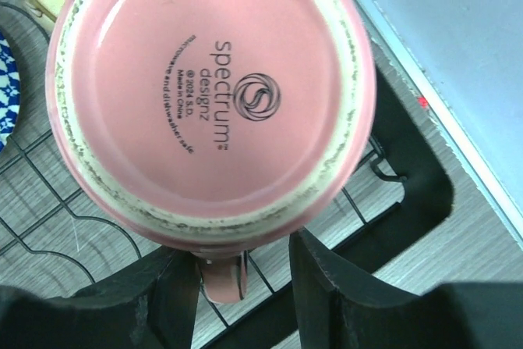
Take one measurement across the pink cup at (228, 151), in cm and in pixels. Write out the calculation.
Real size: about 7.2 cm
Opposite edges: (61, 151), (362, 151)
Size in the image = 362 - 61 = 301 px
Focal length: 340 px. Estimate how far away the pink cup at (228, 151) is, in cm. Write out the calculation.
Distance from the camera = focal length * real size / size in the image = 340 * 7.2 / 301 = 8.1 cm
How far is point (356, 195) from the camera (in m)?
0.22
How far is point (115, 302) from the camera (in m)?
0.06
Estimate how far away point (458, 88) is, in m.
0.23
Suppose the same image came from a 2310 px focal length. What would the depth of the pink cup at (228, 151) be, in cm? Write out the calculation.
Distance from the camera = focal length * real size / size in the image = 2310 * 7.2 / 301 = 55.3 cm
